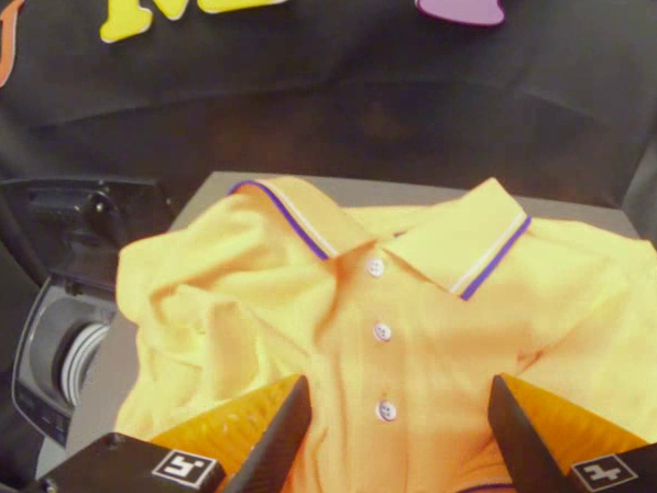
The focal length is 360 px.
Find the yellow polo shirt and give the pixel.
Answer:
(400,328)

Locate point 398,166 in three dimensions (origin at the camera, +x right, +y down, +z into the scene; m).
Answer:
(0.129, -0.175, 0.660)

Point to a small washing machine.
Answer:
[64, 328]

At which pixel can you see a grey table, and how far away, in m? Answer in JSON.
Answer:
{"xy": [576, 212], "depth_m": 0.257}

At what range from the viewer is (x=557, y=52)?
1.288 feet

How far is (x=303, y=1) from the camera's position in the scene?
0.413 metres

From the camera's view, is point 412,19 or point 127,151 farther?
point 127,151

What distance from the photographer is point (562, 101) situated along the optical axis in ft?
1.471

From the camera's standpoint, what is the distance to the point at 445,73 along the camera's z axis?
49.3cm

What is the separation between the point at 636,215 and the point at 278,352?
0.659 metres

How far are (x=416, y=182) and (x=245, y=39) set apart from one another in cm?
44.0

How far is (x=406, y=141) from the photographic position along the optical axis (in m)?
0.613

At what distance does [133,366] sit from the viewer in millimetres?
181

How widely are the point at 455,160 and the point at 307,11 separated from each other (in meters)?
0.396

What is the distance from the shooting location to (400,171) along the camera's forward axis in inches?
26.31

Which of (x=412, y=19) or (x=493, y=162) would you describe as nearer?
(x=412, y=19)

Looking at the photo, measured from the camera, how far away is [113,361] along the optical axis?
7.24 inches

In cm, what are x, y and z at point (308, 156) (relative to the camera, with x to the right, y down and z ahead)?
(-4.3, -19.5, 67.3)

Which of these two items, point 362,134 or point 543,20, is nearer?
point 543,20

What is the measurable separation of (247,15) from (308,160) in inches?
13.33
